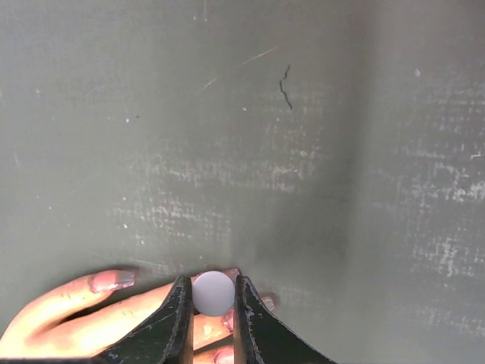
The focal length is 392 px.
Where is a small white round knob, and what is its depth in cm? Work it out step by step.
Location: (212, 293)
Edges: (213, 271), (213, 316)
Apparent size = 316 - 271 = 45 px
Real size ≈ 1.6 cm
Depth = focal length · real size / apparent size = 392 · 1.6 / 45 = 13.9 cm
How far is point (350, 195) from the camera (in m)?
0.156
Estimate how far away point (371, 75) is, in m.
0.141
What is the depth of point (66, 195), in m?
0.209
